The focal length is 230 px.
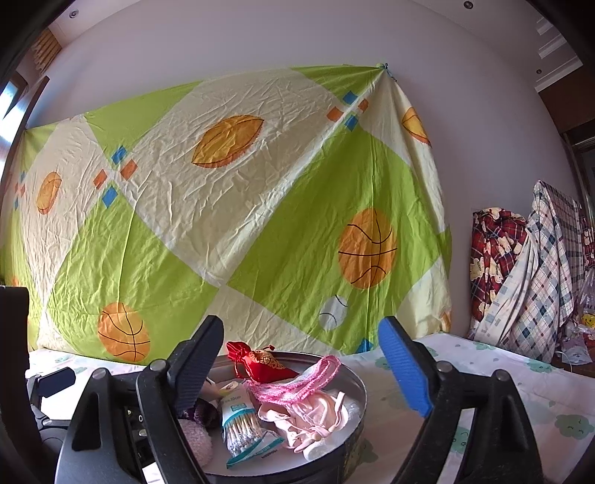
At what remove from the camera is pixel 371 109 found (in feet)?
1.57

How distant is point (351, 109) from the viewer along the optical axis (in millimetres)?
459

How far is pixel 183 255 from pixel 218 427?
0.30 m

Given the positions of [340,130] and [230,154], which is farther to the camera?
[340,130]

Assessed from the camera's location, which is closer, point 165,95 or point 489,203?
point 165,95

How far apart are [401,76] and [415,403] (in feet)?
2.65

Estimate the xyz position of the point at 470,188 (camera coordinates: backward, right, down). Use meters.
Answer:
(-0.534, 0.522, -0.206)

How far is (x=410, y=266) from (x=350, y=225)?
0.17m

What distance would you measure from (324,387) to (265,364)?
80 mm

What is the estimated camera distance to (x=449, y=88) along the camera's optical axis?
1.756 feet

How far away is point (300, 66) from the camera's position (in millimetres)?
447

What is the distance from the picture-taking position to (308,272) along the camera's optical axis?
453 millimetres

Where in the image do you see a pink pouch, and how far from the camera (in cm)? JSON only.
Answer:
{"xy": [316, 413], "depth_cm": 18.9}

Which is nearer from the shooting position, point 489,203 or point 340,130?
point 340,130

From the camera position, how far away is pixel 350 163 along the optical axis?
0.47 metres

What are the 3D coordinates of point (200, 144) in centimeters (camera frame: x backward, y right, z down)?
(-40.0, -20.6, -23.2)

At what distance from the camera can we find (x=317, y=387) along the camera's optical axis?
217mm

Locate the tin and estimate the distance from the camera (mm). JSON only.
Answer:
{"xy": [354, 379], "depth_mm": 241}

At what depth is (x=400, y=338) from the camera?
8.7cm
